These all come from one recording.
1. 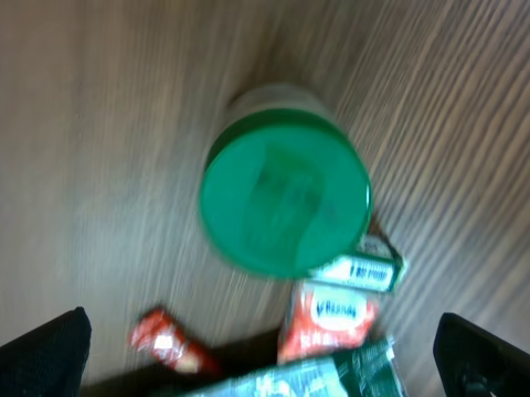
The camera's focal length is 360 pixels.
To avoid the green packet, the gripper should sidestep left.
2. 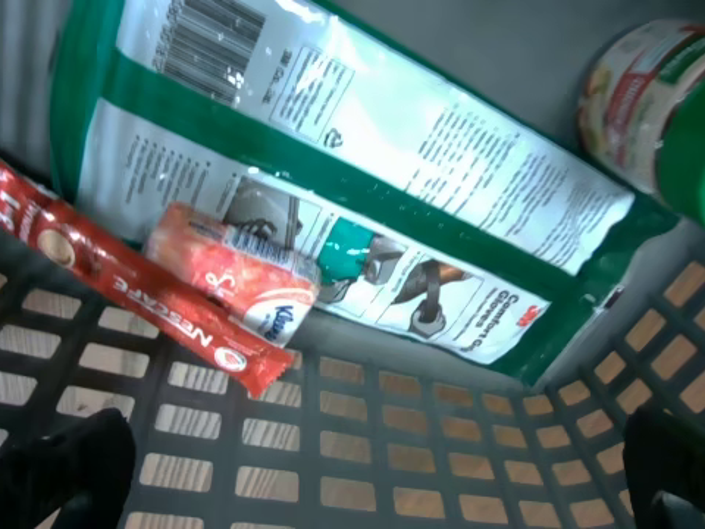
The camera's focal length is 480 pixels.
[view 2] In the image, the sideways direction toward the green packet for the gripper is left.
